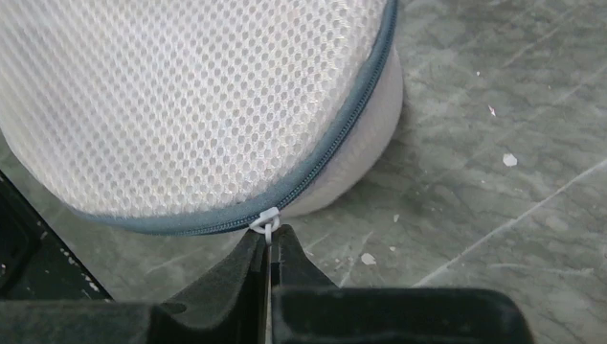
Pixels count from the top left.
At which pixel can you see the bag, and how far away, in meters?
(183, 80), 0.141 metres

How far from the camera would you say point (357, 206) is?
0.251 metres

